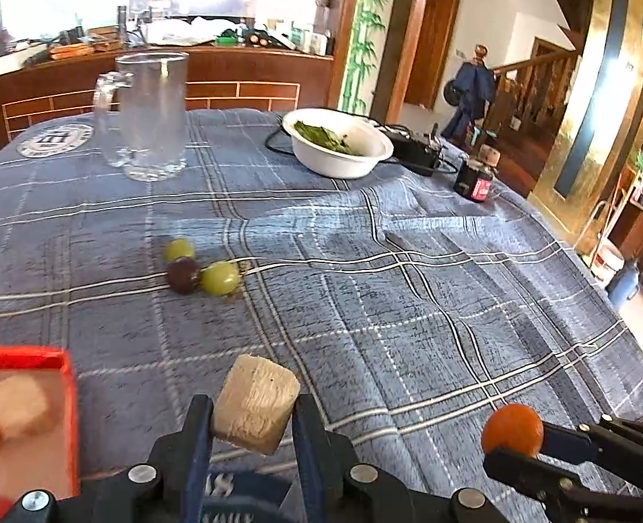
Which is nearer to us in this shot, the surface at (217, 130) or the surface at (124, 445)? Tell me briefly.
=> Looks like the surface at (124, 445).
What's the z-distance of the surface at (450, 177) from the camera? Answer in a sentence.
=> The camera is 59.1 centimeters from the surface at (450, 177).
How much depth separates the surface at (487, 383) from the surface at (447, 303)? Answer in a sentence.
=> The surface at (447, 303) is farther by 6.3 centimeters.
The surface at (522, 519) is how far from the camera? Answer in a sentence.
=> It's about 17.2 centimeters away.
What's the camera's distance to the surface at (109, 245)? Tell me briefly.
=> Somewhere near 26.1 centimeters.
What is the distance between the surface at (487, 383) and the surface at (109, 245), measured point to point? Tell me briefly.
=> Roughly 33.0 centimeters.
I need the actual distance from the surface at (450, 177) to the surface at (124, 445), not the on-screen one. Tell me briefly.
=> approx 60.0 centimeters
